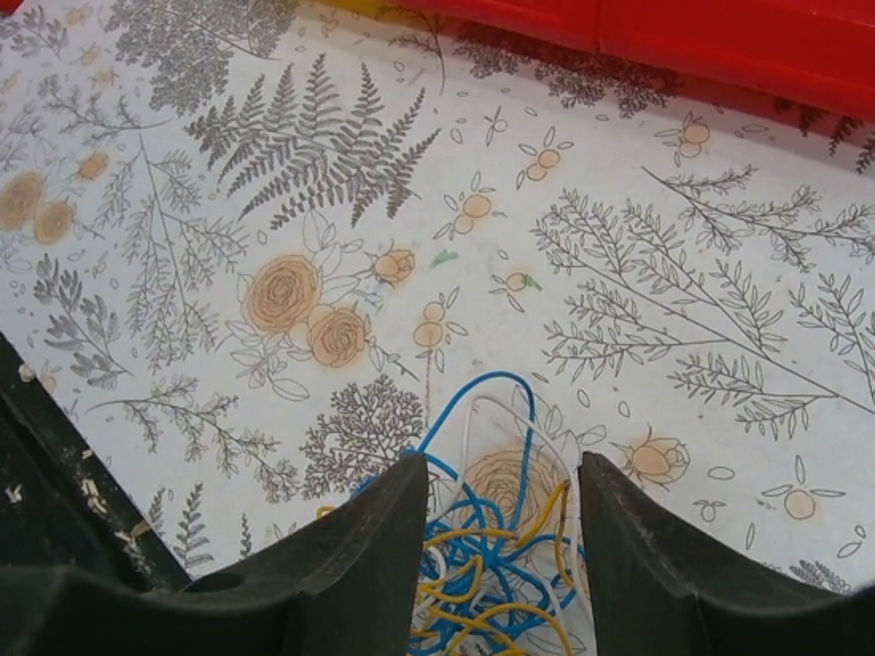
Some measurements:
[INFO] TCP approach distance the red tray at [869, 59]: 13 cm.
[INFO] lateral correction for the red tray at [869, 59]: Right.
